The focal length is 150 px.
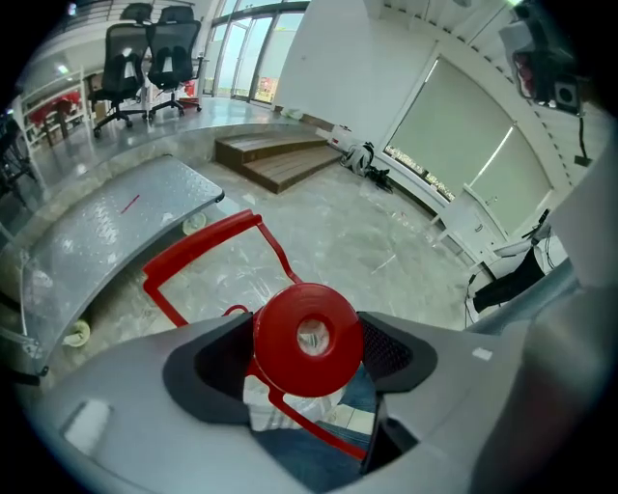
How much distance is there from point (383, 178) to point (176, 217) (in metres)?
2.407

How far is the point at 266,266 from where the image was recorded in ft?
2.117

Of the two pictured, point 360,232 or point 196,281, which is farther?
point 360,232

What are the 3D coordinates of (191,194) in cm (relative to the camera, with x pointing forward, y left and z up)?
(51.6, 50.5, 22.3)

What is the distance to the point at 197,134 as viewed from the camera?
727 mm

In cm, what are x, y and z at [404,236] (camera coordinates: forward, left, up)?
(125.1, -91.8, 8.4)

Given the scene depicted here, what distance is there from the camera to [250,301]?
538 mm

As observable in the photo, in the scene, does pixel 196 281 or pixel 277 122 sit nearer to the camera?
pixel 196 281

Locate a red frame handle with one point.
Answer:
(200, 241)

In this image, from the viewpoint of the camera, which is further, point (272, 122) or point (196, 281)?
point (272, 122)

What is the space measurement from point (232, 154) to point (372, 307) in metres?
1.349

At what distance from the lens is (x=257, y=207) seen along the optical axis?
0.844 metres

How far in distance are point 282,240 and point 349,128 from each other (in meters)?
2.429

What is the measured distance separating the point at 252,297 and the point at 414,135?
3.092 meters

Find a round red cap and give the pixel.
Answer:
(307, 338)

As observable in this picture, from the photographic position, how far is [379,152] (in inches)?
81.69

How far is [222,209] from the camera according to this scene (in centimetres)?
74.7

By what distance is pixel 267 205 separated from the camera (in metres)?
0.883

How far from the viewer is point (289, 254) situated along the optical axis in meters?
0.720
